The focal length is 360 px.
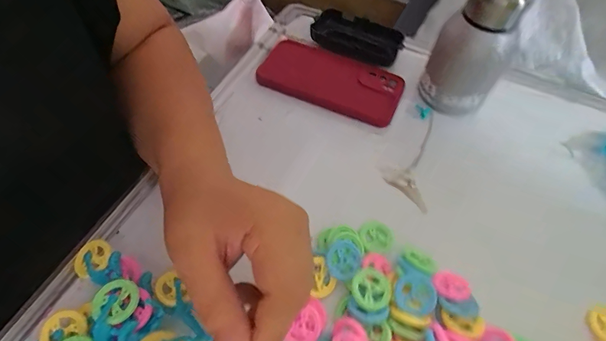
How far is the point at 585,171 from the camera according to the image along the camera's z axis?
36.8 centimetres

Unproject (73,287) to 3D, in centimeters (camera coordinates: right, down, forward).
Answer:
(-17.5, 8.9, 27.3)

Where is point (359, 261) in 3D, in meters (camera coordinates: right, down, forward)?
(0.044, 0.071, 0.277)

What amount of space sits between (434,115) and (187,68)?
0.266 metres

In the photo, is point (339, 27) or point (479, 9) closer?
point (479, 9)

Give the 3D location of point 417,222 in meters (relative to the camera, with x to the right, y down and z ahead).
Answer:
(0.125, 0.057, 0.389)

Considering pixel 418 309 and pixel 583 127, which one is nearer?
pixel 418 309

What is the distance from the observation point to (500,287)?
0.368 meters

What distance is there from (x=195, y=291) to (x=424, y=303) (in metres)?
0.164

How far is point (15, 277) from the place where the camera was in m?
0.431

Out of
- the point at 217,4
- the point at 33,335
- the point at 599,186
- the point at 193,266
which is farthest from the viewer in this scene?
the point at 217,4

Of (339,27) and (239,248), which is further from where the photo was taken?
(339,27)

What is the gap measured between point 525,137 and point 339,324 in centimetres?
28.4

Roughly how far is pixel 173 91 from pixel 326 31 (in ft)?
0.778

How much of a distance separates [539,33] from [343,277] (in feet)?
1.841

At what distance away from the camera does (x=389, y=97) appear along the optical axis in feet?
1.281

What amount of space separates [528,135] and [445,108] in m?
0.090

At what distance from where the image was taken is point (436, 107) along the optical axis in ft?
1.301

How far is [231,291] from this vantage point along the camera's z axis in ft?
0.610

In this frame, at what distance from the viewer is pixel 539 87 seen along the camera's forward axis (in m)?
0.424

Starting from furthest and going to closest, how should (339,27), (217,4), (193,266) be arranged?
(217,4), (339,27), (193,266)

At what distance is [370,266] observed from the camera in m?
0.275

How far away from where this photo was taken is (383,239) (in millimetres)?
304
